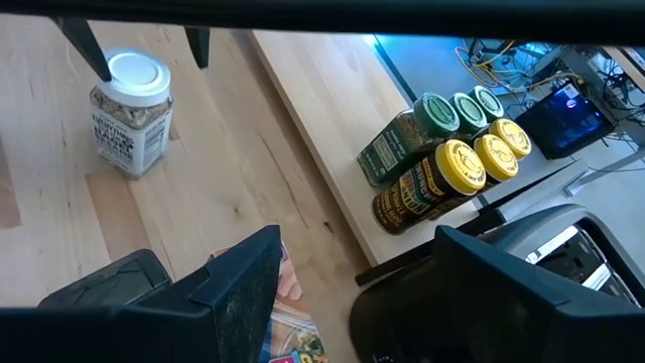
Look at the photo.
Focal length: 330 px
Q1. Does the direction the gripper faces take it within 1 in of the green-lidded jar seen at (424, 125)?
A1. No

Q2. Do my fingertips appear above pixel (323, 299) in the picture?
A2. Yes

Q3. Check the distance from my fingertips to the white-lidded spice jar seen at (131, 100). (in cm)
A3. 19.3 cm

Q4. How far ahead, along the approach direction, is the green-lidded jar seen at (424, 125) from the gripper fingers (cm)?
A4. 20.1 cm

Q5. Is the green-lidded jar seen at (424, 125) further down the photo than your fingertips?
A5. No

